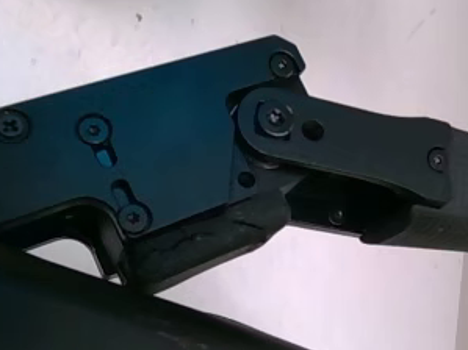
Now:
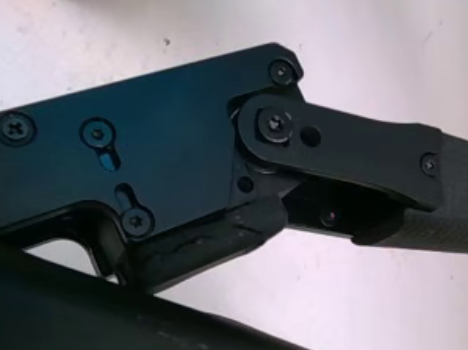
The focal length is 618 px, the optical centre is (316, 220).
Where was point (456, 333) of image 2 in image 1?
[439, 324]
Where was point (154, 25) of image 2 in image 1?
[125, 1]
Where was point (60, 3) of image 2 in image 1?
out of view
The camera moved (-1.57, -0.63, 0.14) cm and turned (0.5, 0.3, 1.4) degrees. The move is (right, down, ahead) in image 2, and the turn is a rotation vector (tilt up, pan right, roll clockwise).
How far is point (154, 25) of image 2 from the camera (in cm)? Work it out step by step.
In image 1: (125, 1)
Lens distortion: small
Corrected for the turn = (125, 1) rotated by (-0.5, -0.3, -1.4) degrees = (117, 11)
Parallax in x = 117 - 154 = -37 px
Pixels from centre = 117 - 316 = -199 px
Depth = (focal length × move right - pixels from centre × move ahead) / parallax = (618 × (-1.57) - (-199) × 0.14) / (-37) = (-970.26 - (-27.86)) / (-37) = -942.4 / (-37) = 25.5 cm
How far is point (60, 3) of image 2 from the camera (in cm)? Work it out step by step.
In image 1: out of view, so can't triangulate
Estimated depth ≈ 21.6 cm
